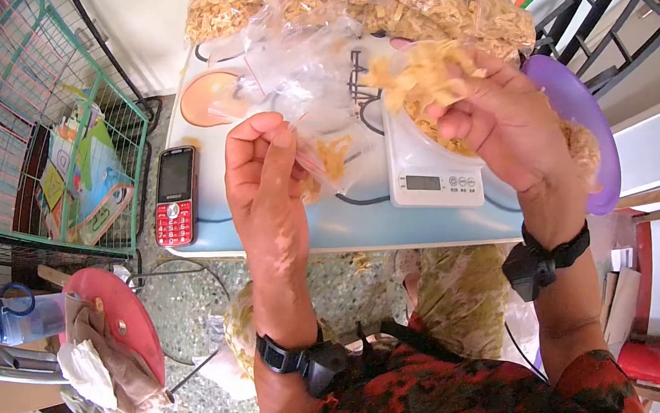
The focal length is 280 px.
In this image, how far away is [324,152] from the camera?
0.290 meters

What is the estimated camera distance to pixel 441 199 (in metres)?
0.329

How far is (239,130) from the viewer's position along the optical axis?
211mm

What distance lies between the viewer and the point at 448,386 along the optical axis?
0.232m

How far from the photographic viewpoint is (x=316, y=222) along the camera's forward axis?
316 millimetres

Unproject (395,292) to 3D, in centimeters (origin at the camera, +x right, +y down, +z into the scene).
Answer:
(21.0, 27.4, 83.8)

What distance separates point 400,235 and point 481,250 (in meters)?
0.146

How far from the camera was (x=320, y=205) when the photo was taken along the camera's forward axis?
1.043 ft

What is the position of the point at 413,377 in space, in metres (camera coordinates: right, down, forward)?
(0.097, 0.199, 0.267)

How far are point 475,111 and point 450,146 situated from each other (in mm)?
76

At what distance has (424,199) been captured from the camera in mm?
327

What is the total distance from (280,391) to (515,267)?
26.0 centimetres

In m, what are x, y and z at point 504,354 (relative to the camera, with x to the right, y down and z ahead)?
(0.358, 0.298, 0.419)

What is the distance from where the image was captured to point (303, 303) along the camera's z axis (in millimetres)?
248

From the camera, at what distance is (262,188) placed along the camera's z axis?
0.198 metres
